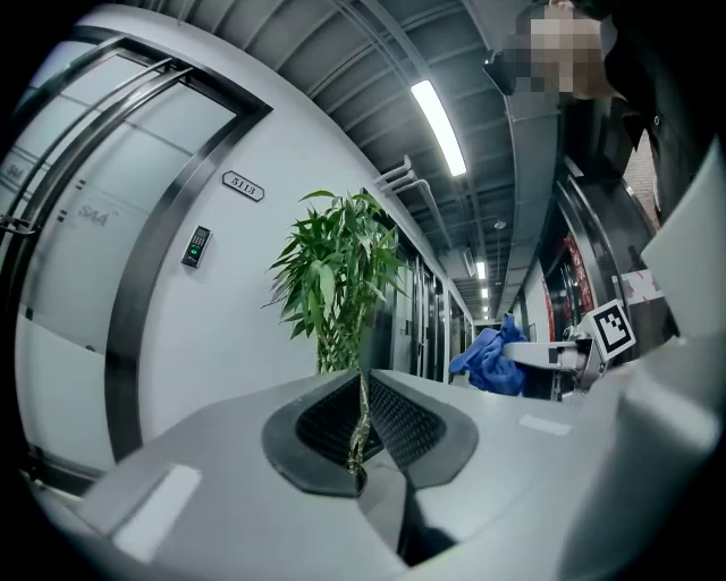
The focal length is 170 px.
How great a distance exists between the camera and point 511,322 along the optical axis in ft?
0.609

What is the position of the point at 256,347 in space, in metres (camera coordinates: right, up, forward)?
(-0.530, -0.313, 0.757)

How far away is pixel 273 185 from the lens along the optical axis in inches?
36.82

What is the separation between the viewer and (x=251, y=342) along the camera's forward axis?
74.1 cm

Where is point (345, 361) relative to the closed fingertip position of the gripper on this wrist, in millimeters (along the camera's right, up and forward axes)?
(-75, -252, 544)

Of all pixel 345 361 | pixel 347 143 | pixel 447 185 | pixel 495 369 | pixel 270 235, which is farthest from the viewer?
pixel 447 185

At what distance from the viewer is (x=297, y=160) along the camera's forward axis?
1094mm

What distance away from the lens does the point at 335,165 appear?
1.428 meters

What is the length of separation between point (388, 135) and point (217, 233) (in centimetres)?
214.6

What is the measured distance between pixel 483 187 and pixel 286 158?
8.762 ft

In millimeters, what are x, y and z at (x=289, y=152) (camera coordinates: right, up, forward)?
(-544, 1008, 1041)

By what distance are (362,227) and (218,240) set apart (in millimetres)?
703

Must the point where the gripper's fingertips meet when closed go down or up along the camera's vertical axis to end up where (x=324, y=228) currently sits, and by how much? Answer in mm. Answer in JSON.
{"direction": "up", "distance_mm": 301}

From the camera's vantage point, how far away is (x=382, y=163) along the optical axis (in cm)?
208.1

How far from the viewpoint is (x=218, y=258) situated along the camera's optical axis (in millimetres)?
671

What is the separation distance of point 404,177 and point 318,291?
6.411ft

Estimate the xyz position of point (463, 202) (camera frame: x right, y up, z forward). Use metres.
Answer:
(1.660, 1.369, 2.402)

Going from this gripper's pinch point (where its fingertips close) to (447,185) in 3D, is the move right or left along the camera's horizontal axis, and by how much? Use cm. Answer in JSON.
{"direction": "right", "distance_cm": 130.2}

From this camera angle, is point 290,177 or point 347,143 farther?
point 347,143

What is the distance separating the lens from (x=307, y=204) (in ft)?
3.731

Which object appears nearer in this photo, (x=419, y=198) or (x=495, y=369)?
(x=495, y=369)

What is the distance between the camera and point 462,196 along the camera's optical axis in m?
2.300

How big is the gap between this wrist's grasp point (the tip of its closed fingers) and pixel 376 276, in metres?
0.633

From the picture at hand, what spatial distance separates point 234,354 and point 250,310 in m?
0.229

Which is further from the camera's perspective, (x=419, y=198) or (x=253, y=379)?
(x=419, y=198)

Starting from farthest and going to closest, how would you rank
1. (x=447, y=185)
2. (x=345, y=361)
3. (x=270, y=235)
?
(x=447, y=185), (x=270, y=235), (x=345, y=361)

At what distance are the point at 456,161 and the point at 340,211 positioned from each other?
1877mm
